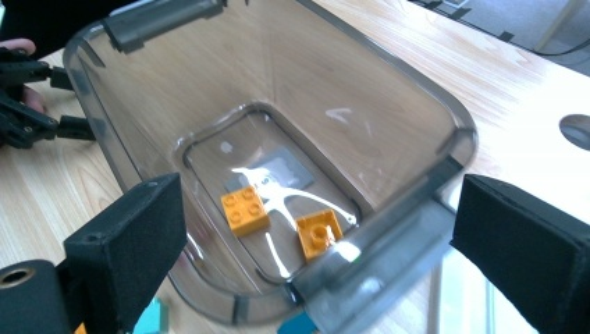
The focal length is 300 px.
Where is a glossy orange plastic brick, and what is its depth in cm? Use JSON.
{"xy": [246, 216], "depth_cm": 24.5}
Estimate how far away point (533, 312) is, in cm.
6.8
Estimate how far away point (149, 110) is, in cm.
27.4
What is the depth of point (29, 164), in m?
0.309
